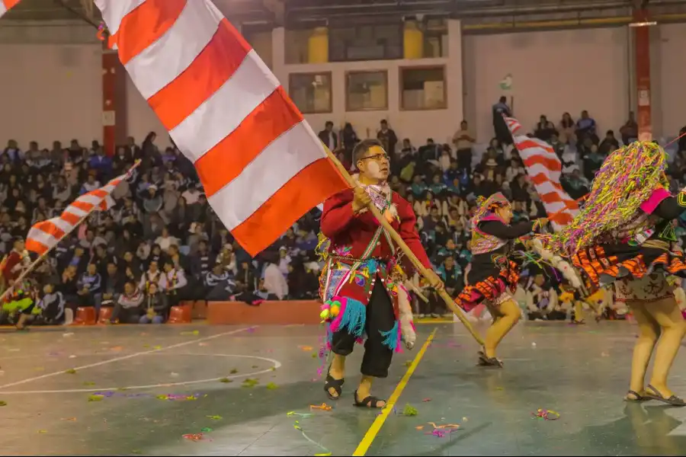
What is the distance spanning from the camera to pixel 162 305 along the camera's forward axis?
1702cm

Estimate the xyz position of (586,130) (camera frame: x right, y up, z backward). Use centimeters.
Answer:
(660, 266, -2094)

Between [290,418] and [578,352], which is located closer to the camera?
[290,418]

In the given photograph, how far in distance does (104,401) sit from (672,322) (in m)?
4.26

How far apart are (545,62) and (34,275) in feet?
49.1

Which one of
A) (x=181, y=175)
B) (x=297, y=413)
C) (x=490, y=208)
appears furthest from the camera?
(x=181, y=175)

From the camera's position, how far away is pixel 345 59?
22.6m

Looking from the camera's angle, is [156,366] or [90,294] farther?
[90,294]

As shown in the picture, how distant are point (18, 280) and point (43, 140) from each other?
51.8ft

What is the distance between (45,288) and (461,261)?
9269mm

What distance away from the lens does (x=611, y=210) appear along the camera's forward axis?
214 inches

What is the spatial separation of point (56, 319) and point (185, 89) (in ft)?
45.5

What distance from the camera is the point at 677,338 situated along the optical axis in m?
5.41

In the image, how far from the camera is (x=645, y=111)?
21.4m

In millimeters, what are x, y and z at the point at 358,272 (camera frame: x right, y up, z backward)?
(111, -312, -5500)

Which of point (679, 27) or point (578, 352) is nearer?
point (578, 352)

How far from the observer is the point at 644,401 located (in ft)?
18.2

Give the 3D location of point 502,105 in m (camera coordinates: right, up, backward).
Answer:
(4.46, 3.44, -21.56)

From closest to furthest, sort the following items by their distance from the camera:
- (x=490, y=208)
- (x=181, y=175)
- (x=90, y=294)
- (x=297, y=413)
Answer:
(x=297, y=413)
(x=490, y=208)
(x=90, y=294)
(x=181, y=175)

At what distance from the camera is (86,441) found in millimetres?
4523

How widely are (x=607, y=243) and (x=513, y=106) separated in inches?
690

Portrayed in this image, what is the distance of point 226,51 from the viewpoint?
477 cm

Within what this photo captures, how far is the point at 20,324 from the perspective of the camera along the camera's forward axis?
15.6 metres
